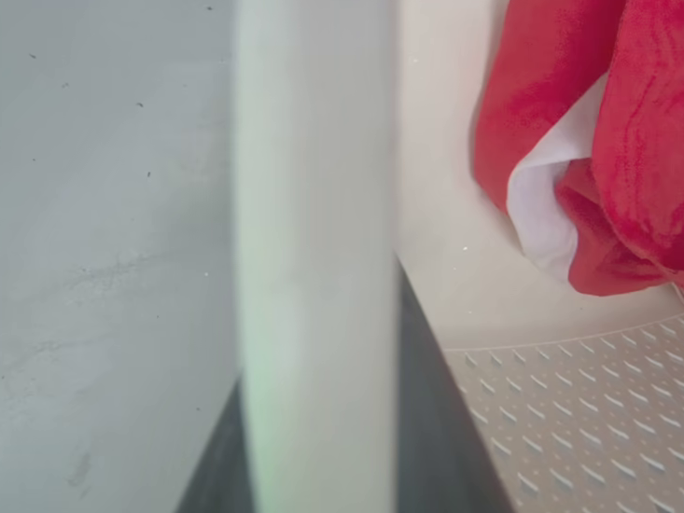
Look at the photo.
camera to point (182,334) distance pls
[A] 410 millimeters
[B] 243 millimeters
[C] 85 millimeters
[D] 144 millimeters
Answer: [B]
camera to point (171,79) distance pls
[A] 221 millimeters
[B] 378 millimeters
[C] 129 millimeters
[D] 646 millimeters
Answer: [A]
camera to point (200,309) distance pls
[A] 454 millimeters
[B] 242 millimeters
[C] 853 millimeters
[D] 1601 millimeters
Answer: [B]
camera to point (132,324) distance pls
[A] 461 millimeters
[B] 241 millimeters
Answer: [B]
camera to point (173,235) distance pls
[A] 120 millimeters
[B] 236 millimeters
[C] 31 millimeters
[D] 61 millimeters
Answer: [B]
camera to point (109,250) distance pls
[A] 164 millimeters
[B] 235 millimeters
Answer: [B]
